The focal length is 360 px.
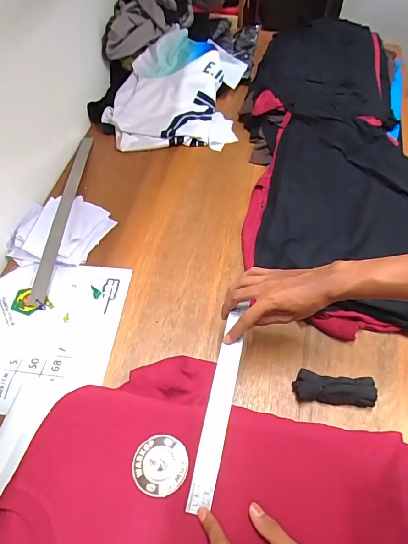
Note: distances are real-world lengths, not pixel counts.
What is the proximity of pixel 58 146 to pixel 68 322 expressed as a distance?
49.2cm

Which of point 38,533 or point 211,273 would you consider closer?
point 38,533

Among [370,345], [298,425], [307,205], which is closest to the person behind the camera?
[298,425]

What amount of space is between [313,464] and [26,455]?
1.151ft

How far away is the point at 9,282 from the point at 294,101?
2.506 feet

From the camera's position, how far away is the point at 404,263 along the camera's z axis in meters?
0.46

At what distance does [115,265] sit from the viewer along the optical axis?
2.407 ft

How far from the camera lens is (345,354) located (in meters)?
0.63

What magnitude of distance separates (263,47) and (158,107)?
1.697 feet

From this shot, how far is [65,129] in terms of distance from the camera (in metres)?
0.93

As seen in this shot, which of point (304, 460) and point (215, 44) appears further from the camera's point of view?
point (215, 44)

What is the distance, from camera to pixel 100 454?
438 mm

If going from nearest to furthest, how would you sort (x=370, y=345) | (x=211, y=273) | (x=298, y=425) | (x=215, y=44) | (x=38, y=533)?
(x=38, y=533), (x=298, y=425), (x=370, y=345), (x=211, y=273), (x=215, y=44)

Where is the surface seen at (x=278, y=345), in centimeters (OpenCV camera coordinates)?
(13.3, 13.0, 63.3)

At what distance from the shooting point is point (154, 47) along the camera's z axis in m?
1.01

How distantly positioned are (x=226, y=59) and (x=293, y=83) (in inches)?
9.52

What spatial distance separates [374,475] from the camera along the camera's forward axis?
0.43 meters

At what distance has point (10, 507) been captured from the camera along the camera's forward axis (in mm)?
407

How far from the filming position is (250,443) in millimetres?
438

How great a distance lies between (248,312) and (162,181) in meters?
0.50

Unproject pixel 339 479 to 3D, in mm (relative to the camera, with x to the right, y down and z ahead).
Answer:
(161, 247, 415)

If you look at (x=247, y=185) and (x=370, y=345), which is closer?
(x=370, y=345)

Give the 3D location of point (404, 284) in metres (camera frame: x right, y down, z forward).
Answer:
(0.254, 0.016, 0.449)
